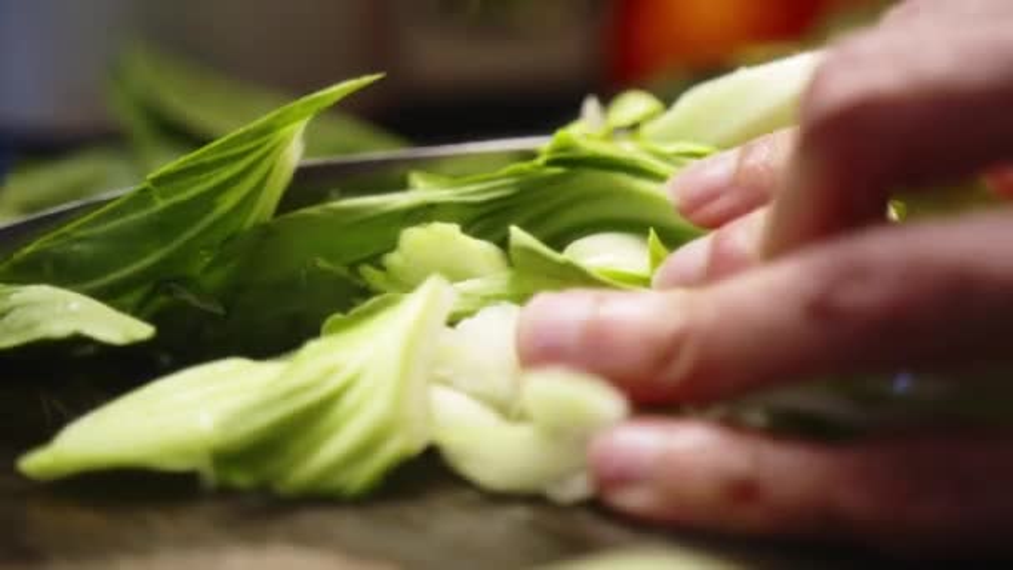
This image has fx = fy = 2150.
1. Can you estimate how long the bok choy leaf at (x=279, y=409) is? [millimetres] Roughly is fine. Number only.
70
